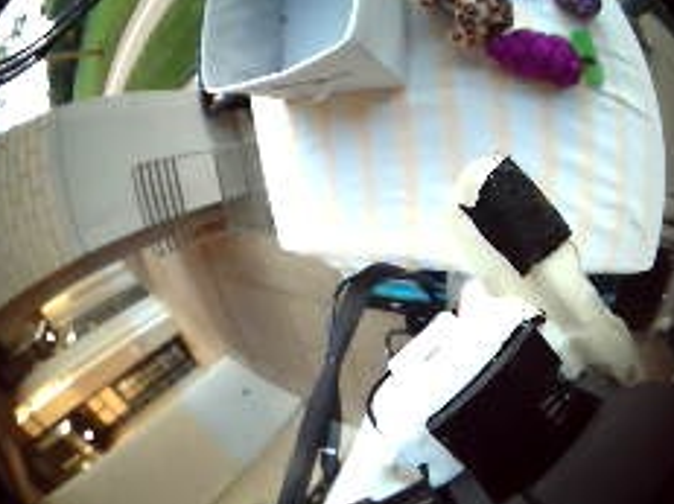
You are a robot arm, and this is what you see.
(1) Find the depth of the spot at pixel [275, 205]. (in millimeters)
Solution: 444 mm
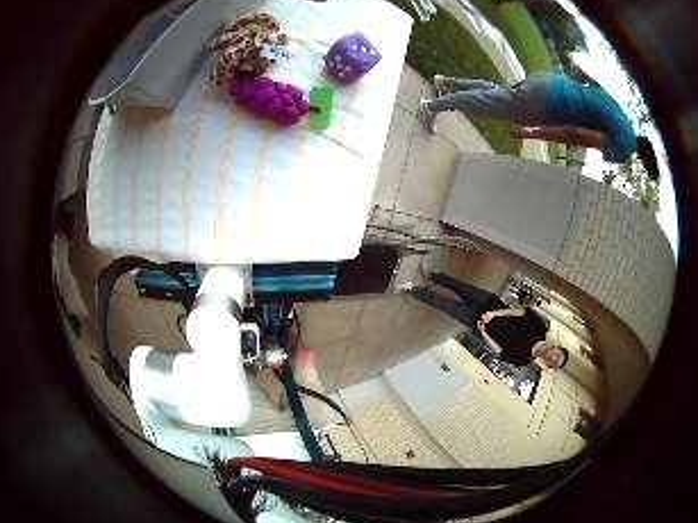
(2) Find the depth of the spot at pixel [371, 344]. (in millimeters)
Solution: 2100 mm
